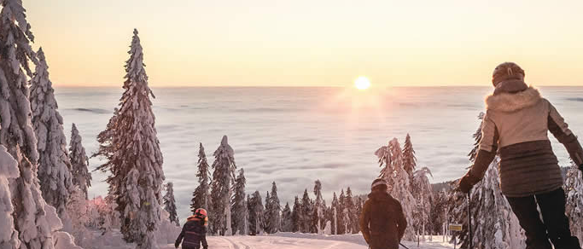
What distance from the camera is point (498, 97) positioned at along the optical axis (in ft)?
19.4

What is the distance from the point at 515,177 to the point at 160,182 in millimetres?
29756

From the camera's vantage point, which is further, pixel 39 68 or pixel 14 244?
pixel 39 68

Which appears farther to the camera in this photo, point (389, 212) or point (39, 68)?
point (39, 68)

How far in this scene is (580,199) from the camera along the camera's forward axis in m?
49.8

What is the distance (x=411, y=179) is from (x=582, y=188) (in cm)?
1611

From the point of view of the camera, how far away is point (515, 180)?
18.7 ft

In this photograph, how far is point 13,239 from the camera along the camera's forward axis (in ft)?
54.4

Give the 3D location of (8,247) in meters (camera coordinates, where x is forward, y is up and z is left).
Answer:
(16.40, -3.98, 9.15)

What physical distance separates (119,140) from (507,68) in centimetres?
3056

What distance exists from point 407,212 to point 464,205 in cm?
990

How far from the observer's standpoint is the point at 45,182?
98.8 feet

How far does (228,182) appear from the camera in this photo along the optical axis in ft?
194

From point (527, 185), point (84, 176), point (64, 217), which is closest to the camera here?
point (527, 185)

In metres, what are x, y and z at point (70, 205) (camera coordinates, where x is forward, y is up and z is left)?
(39.68, -6.26, 17.15)

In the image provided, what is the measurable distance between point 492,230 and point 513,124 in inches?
1303

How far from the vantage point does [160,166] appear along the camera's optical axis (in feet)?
111

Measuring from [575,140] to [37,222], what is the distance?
55.5 ft

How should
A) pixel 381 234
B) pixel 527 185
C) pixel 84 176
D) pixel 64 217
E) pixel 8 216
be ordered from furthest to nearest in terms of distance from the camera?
pixel 84 176
pixel 64 217
pixel 8 216
pixel 381 234
pixel 527 185

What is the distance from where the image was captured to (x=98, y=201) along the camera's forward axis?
205ft

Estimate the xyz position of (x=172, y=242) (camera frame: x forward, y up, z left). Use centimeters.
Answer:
(3760, -861, 865)

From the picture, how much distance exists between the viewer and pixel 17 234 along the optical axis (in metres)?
16.7

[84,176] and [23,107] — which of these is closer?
[23,107]
